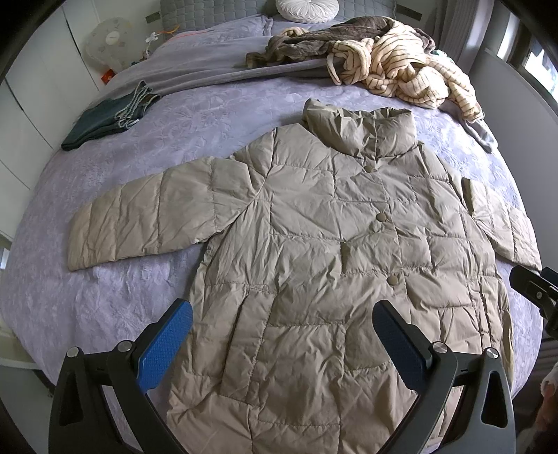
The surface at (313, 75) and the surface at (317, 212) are 504 millimeters apart.
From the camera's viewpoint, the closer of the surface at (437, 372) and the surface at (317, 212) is the surface at (437, 372).
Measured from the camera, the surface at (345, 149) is 340 millimeters away.
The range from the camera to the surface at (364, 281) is 239 millimeters.
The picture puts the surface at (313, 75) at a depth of 505 millimeters.
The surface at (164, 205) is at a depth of 303 millimeters.
